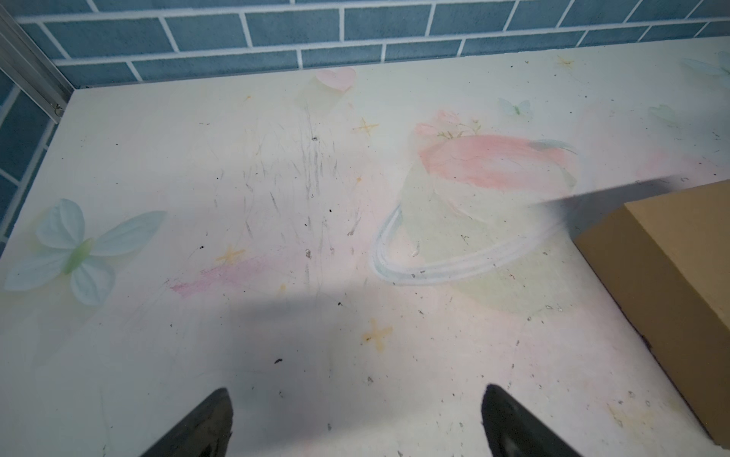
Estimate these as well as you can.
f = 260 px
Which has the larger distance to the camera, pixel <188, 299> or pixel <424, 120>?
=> pixel <424, 120>
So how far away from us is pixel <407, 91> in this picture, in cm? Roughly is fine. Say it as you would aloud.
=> thirty-three centimetres
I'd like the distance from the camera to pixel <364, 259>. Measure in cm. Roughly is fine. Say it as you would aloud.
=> twenty-two centimetres
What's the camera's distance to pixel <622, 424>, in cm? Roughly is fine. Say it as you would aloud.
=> seventeen centimetres
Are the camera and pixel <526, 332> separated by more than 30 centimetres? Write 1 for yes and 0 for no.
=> 0
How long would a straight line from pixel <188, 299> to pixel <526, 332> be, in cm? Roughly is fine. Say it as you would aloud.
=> twenty-six centimetres
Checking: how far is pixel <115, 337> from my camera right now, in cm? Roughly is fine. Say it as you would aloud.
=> eighteen centimetres
